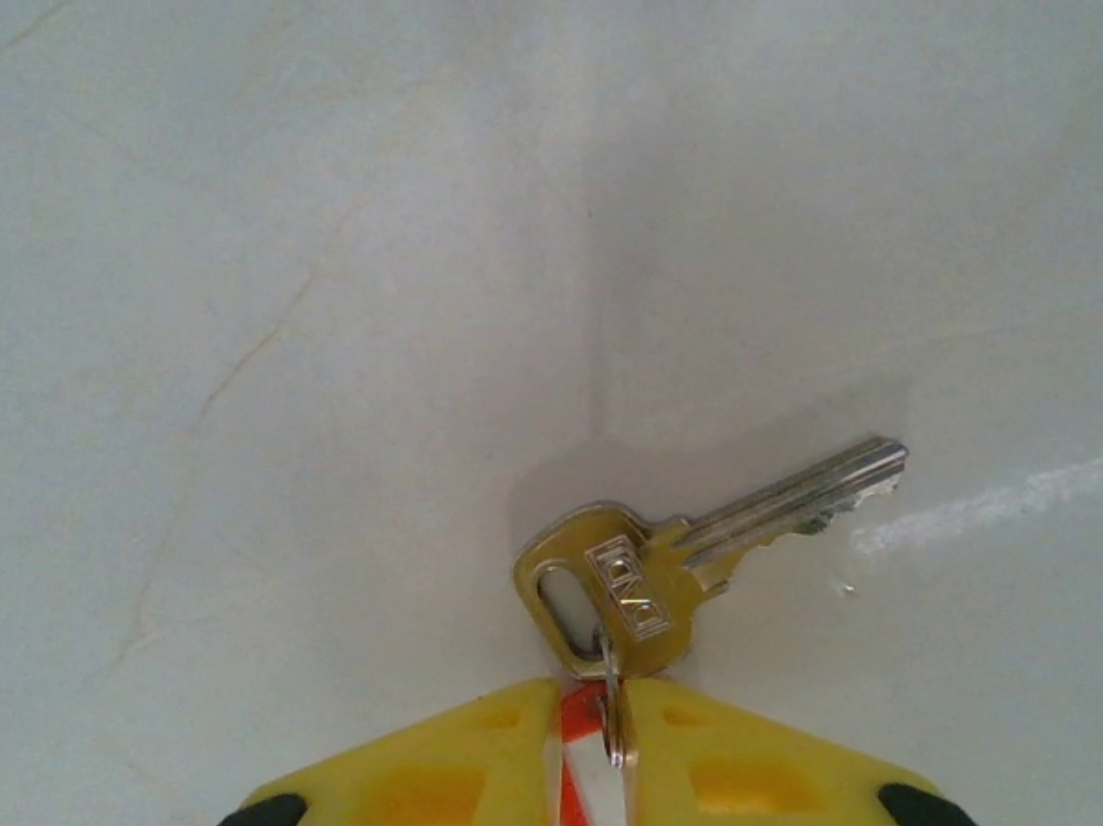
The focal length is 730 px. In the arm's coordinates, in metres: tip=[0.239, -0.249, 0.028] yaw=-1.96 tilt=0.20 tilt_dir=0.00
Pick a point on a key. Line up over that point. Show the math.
Key: pixel (699, 556)
Going straight down, the gripper lands at: (596, 677)
Error right in the picture ≈ 0.014 m
Error up in the picture ≈ 0.019 m
Picture right, in the arm's axes = (cos(yaw), sin(yaw)) = (cos(-1.96), sin(-1.96)) = (-0.379, -0.925)
Picture up, in the arm's axes = (-sin(yaw), cos(yaw)) = (0.925, -0.379)
Move = error right * picture right + error up * picture up = 0.014 * (-0.379, -0.925) + 0.019 * (0.925, -0.379) = (0.012, -0.020) m
Goal = tip + move = (0.239, -0.249) + (0.012, -0.020) = (0.251, -0.269) m
Distance to move = sqrt(0.012^2 + (-0.020)^2) = 0.023 m
Already lined up (within 0.02 m)? 0.023 >= 0.02, so no
